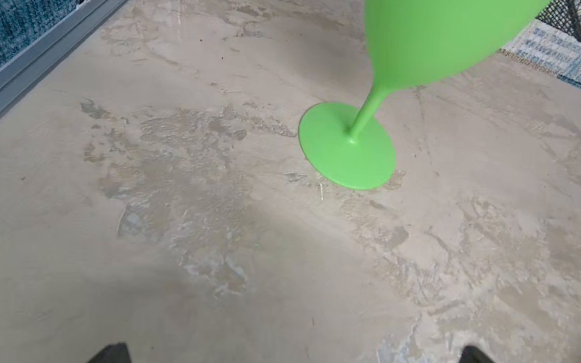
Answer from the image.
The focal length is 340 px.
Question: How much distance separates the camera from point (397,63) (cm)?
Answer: 16.3 centimeters

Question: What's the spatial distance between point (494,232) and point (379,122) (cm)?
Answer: 11.1 centimeters

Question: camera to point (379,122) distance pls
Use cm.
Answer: 26.9 centimeters

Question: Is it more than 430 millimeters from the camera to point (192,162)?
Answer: no

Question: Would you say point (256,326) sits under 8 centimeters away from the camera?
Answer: no

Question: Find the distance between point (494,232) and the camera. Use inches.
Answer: 9.5 inches

